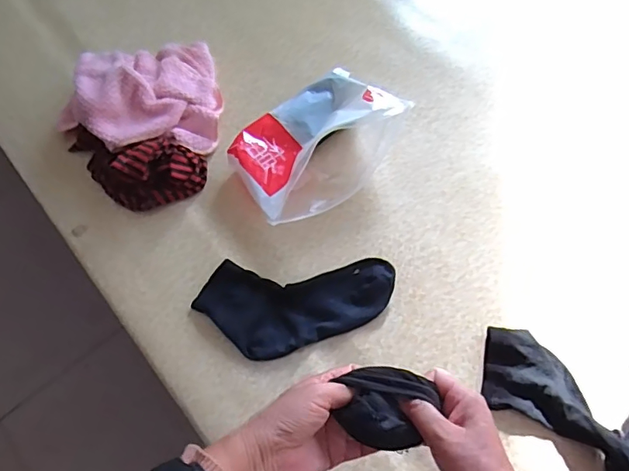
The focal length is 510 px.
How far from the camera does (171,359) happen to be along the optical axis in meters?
0.609

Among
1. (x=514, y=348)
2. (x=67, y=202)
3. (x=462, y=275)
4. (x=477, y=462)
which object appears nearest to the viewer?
(x=477, y=462)

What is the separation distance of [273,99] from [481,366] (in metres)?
0.490

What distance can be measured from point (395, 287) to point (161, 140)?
0.374 metres

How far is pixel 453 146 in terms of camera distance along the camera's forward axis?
737mm

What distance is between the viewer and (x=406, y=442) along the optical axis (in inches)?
16.80

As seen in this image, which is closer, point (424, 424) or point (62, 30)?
point (424, 424)

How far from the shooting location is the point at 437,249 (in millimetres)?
663

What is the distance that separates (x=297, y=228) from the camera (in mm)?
674

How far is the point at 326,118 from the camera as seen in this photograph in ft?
2.325

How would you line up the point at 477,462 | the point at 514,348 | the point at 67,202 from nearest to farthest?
1. the point at 477,462
2. the point at 514,348
3. the point at 67,202

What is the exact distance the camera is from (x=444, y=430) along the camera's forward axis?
1.327 feet

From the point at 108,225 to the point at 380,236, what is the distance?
0.370 meters

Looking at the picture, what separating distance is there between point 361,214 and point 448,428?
1.106ft

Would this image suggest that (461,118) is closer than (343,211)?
No

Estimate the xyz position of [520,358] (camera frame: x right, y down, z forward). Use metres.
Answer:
(0.236, 0.141, 0.580)

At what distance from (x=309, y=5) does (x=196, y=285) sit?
0.524 m

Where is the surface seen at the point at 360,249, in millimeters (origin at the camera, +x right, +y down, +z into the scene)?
(60, 18, 664)

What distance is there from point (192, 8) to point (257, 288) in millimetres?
538

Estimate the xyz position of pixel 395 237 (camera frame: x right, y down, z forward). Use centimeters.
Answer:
(10.7, 0.3, 67.2)

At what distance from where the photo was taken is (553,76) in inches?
31.20

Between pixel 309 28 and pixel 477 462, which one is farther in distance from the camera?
pixel 309 28

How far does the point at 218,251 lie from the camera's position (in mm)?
669
